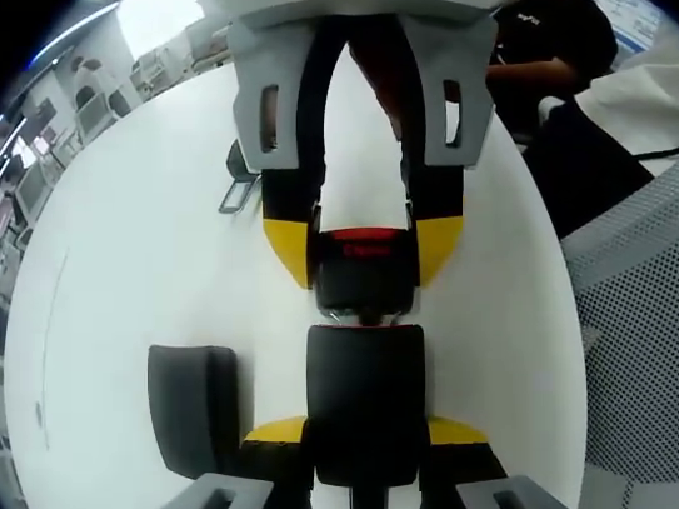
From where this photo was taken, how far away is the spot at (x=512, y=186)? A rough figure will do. 7 in.
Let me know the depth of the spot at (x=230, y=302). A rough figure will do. 6 in.
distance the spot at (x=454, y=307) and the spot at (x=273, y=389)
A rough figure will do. 4 in.
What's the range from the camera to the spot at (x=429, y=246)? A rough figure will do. 5 in.
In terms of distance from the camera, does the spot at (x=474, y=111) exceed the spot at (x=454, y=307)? No.
